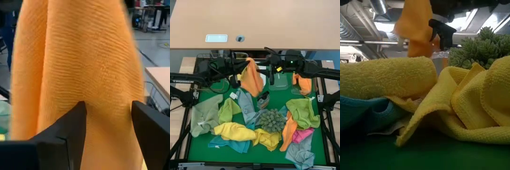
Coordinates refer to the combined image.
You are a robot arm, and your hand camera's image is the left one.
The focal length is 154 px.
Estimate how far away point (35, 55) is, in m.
0.112
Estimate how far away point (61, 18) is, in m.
0.098
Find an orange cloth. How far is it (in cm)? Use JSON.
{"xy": [80, 57], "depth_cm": 10.1}
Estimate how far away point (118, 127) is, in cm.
10.7
